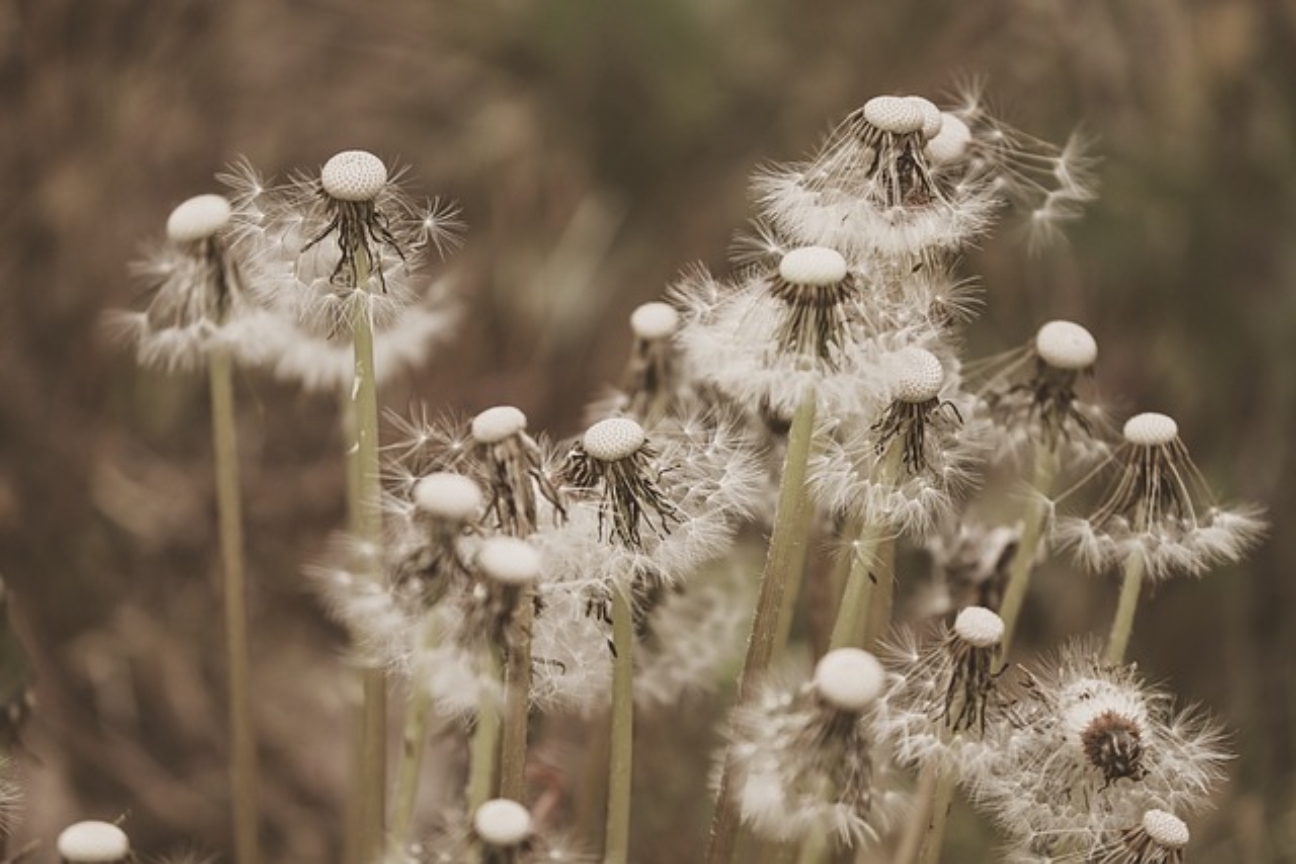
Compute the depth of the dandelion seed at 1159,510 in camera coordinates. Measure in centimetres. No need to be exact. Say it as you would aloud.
Forty-seven centimetres.
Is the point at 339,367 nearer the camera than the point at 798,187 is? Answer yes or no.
No.
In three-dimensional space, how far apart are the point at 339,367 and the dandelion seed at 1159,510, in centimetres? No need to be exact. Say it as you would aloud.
Twenty centimetres.
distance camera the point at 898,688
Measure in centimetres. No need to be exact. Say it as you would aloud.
Forty-four centimetres.
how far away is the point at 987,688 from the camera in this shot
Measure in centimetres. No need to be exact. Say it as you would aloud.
Forty-three centimetres.
